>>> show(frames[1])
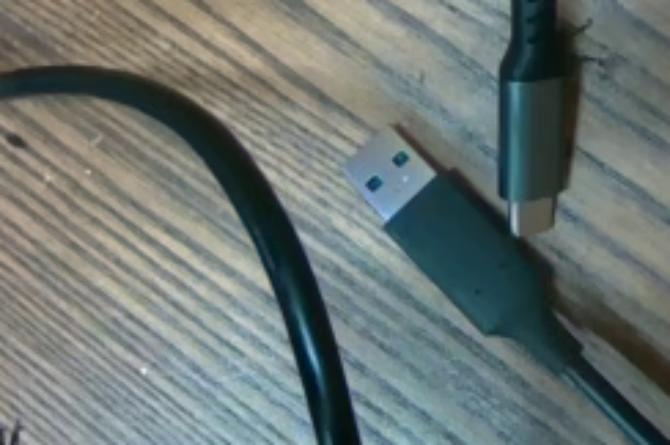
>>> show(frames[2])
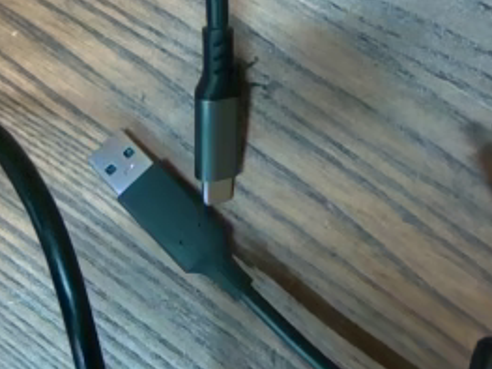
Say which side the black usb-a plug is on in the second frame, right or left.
left

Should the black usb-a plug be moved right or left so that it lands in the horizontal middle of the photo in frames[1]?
left

